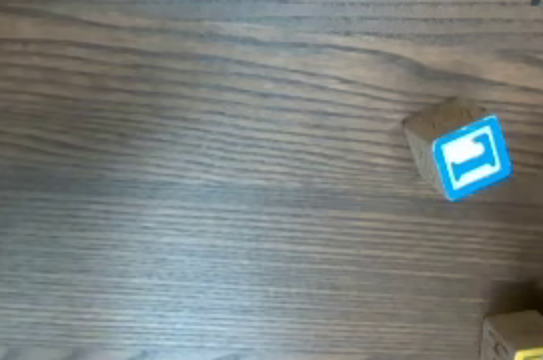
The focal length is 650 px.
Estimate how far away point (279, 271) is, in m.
0.317
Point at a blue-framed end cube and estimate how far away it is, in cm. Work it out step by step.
Pixel: (469, 153)
Edges: (440, 172), (506, 144)
Span in the image = sqrt((506 - 440)^2 + (172 - 144)^2) = 72 px
True span: about 3.1 cm
Depth = focal length * true span / span in the image = 650 * 3.1 / 72 = 28.0 cm
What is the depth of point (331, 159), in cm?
30.1
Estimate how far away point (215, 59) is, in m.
0.280
